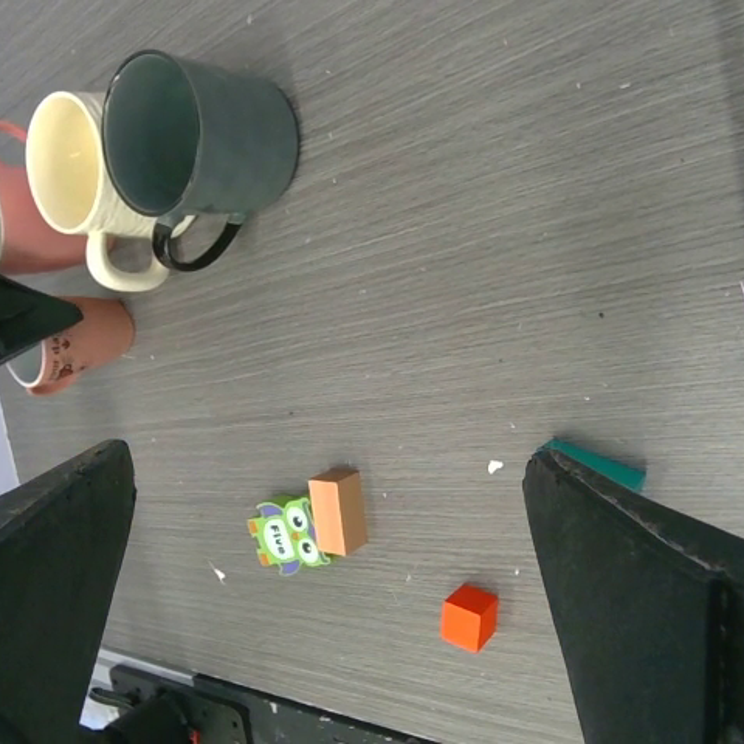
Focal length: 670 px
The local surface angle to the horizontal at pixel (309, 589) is 0°.
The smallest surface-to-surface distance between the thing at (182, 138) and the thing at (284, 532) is 16.5 centimetres.
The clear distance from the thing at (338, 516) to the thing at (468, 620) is 7.0 centimetres.
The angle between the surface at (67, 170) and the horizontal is 53°.
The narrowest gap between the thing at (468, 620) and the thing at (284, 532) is 9.3 centimetres.
